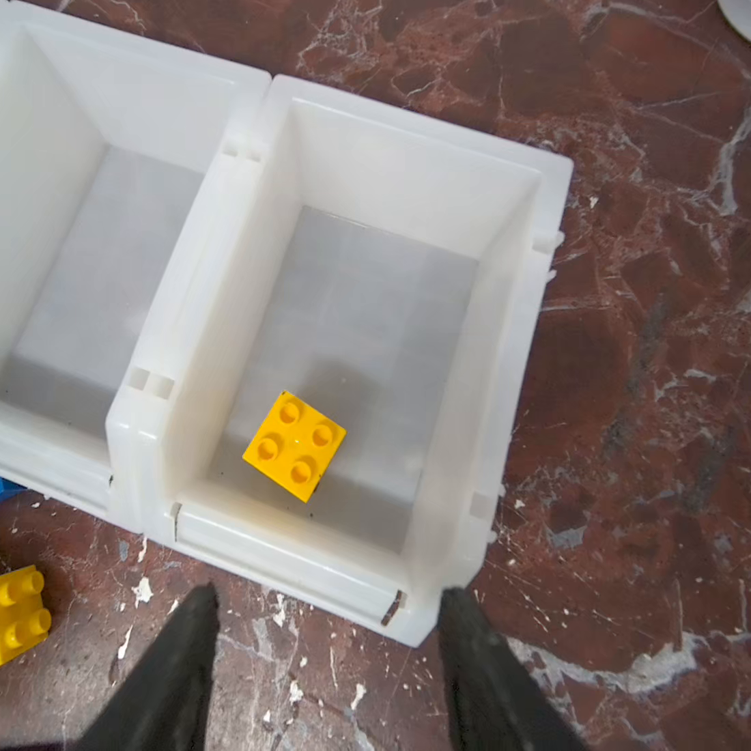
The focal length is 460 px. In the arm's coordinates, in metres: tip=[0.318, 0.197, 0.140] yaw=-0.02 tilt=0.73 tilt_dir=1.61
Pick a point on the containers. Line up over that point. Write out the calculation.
Containers: at (181, 272)
Spot straight below the gripper: (330, 542)
Error right in the image ~ -0.051 m
Error up in the image ~ 0.092 m
Image right, in the arm's axes = (cos(yaw), sin(yaw)) = (cos(-0.02), sin(-0.02)) = (1.000, -0.020)
Image up, in the arm's axes = (-sin(yaw), cos(yaw)) = (0.020, 1.000)
Move = error right * image right + error up * image up = -0.051 * (1.000, -0.020) + 0.092 * (0.020, 1.000) = (-0.049, 0.093) m
New position = tip + move = (0.318, 0.197) + (-0.049, 0.093) = (0.269, 0.290) m
Distance to move = sqrt((-0.049)**2 + 0.093**2) = 0.105 m
Lined up before the move (within 0.02 m)? 0.105 >= 0.02, so no
